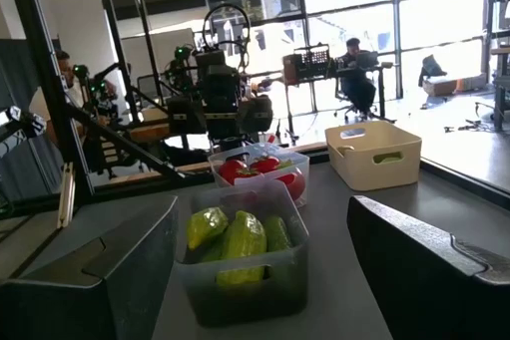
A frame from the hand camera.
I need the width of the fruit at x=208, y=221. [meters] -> About 0.037 m across.
